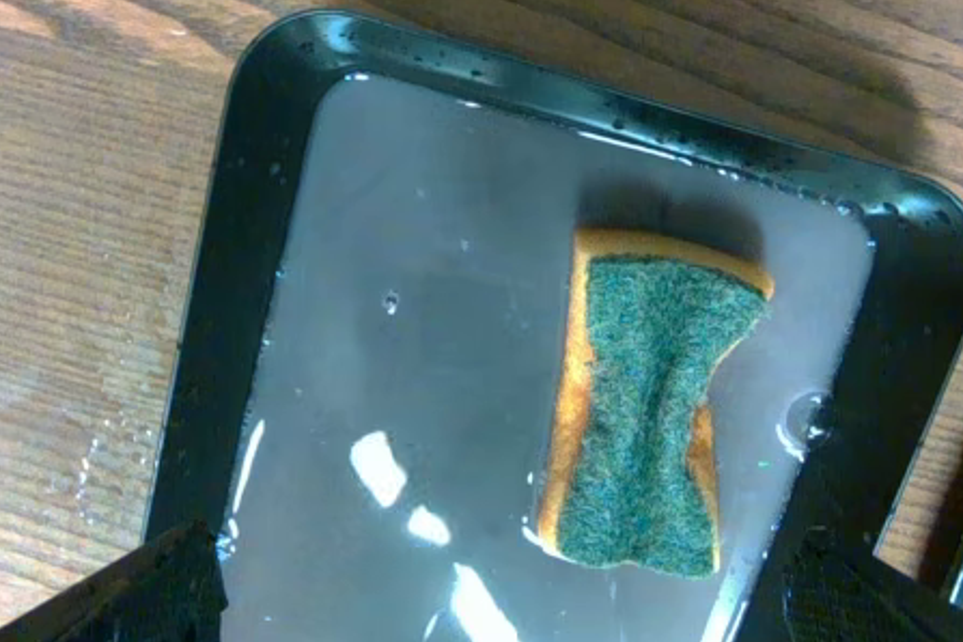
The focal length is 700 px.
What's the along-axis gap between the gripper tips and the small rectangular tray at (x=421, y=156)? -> 14 centimetres
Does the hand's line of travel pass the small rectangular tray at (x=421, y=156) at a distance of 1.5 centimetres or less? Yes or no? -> no
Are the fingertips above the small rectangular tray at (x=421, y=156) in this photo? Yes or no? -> no
